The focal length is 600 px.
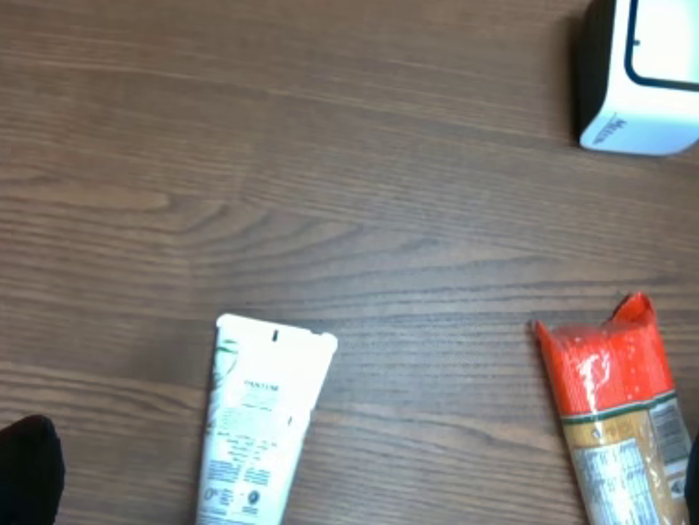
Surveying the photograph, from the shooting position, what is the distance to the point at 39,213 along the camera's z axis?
0.40 meters

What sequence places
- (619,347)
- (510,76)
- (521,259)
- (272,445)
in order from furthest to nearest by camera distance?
1. (510,76)
2. (521,259)
3. (619,347)
4. (272,445)

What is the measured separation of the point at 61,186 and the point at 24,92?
75mm

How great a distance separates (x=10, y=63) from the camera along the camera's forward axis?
0.42 m

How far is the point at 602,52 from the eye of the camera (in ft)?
1.35

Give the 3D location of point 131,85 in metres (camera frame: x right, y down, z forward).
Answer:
(-0.155, -0.126, 0.422)

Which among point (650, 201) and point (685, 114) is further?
point (650, 201)

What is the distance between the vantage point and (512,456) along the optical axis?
395 millimetres

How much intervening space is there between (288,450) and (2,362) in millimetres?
185

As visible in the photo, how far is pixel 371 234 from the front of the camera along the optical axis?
0.42 meters

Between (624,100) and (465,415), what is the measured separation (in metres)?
0.24

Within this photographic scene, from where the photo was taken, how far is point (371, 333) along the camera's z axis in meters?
0.40

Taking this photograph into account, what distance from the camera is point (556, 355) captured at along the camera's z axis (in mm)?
388

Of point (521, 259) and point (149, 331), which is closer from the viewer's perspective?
point (149, 331)

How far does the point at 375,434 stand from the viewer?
0.39 metres

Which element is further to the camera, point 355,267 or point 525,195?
point 525,195

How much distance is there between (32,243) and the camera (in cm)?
39.0

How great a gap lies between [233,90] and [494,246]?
21.9cm

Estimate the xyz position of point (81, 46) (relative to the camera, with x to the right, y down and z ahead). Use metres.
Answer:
(-0.191, -0.154, 0.424)

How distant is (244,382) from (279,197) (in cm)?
12.9

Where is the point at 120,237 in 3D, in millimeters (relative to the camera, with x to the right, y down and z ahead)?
(-151, -17, 398)

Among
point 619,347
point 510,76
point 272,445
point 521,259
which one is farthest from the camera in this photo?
point 510,76

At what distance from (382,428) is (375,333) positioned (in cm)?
6.2
